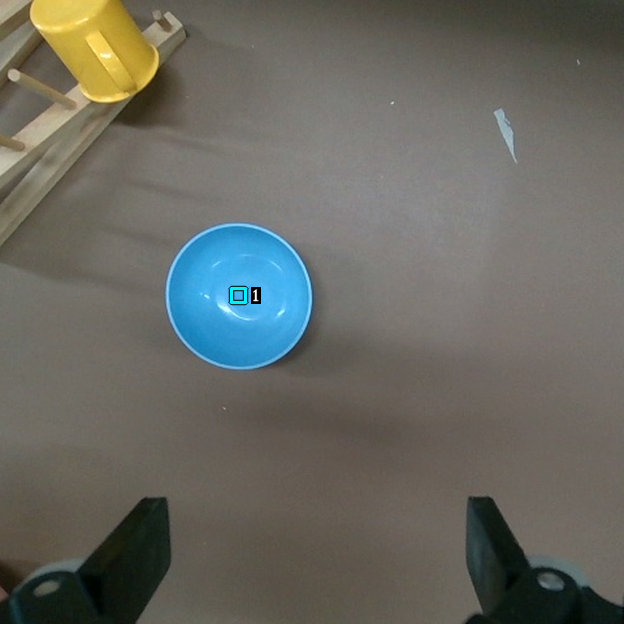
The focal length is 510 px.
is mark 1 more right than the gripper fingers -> no
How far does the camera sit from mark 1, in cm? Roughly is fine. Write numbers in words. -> fifty centimetres
